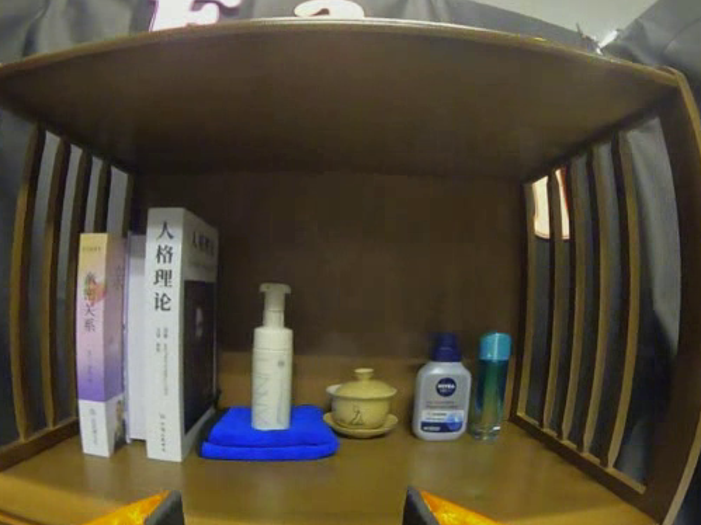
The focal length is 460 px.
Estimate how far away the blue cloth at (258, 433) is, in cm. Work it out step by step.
Physical size ~ 11.9 cm
Edge pixels: (210, 433), (332, 433)
Size in pixels = 332 - 210 = 122 px
Depth = focal length * physical size / size in pixels = 460 * 11.9 / 122 = 44.9 cm
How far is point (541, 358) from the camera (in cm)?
52.2
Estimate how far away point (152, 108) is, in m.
0.35
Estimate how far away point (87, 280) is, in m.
0.38
